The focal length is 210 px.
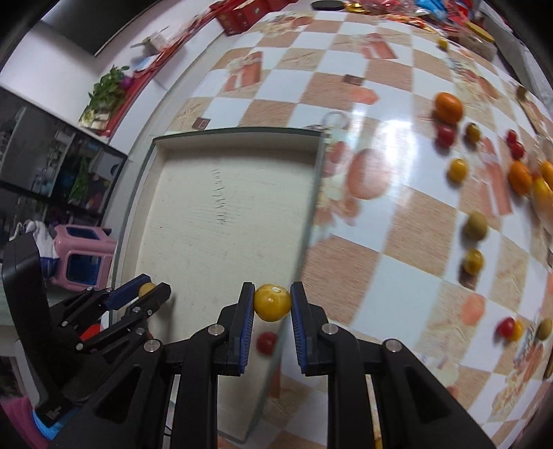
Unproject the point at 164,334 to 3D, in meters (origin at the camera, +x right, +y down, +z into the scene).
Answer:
(-0.122, 0.113, 0.202)

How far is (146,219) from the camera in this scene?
0.238 metres

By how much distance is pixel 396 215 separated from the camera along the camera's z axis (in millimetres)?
156

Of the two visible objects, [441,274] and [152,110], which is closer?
[441,274]

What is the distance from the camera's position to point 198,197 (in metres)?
0.216

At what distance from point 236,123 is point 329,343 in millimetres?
243

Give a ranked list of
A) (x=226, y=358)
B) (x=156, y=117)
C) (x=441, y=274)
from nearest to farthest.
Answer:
(x=226, y=358) < (x=441, y=274) < (x=156, y=117)

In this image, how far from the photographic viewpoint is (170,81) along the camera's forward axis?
1116 mm

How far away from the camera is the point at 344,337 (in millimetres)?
71

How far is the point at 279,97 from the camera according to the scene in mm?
217

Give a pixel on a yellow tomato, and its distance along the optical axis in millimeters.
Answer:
[272,303], 107 millimeters

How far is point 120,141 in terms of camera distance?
103.7 centimetres

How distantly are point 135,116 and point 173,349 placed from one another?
5.104 feet

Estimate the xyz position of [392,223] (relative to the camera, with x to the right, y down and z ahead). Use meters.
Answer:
(0.101, -0.010, 0.156)

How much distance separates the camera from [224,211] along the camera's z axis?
0.202 meters

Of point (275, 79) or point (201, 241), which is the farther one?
point (275, 79)

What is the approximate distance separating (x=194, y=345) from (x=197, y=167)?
0.674 ft

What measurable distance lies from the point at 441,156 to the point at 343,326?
186mm
